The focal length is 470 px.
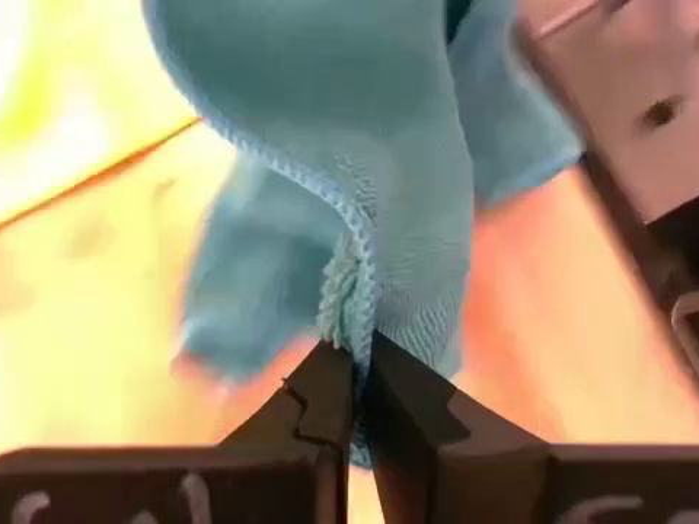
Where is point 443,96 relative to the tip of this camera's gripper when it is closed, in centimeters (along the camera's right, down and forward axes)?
(2.6, -6.8, 3.0)

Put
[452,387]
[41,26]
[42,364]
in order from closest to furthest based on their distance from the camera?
[452,387] → [42,364] → [41,26]

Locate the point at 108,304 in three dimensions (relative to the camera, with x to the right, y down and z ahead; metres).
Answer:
(-0.098, 0.018, 0.184)

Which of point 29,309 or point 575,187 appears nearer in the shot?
point 29,309

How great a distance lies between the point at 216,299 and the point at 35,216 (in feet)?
0.283

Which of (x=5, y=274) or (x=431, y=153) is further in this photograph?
(x=5, y=274)

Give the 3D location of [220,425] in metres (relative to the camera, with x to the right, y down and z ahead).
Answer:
(-0.051, 0.064, 0.180)

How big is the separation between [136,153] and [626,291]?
0.754 feet

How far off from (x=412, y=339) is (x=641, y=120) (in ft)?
0.680

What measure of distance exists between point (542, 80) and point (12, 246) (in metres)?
0.259

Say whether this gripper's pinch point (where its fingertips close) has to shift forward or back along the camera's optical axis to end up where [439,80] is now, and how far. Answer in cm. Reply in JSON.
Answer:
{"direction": "forward", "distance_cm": 3.0}

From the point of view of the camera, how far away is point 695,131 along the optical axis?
0.832ft

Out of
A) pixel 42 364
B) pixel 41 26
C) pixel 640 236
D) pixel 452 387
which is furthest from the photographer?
pixel 640 236

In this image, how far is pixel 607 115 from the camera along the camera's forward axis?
247 mm

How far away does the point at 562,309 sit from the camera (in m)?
0.217

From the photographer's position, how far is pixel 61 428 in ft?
0.556

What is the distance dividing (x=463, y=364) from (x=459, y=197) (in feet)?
0.303

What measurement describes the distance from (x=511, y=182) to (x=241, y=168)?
0.380 feet

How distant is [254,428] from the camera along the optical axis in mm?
61

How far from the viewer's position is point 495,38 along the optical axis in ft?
0.672

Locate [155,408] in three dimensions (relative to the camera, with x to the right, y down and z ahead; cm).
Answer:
(-7.6, 5.7, 17.7)

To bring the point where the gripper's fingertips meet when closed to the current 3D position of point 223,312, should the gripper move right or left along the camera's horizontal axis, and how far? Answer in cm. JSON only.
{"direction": "left", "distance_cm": 5.1}

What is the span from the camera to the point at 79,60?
0.665ft

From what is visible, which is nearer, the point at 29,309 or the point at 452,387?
the point at 452,387

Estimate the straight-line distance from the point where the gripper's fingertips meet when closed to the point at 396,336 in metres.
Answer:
0.011

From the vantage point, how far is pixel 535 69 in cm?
24.7

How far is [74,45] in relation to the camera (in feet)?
0.669
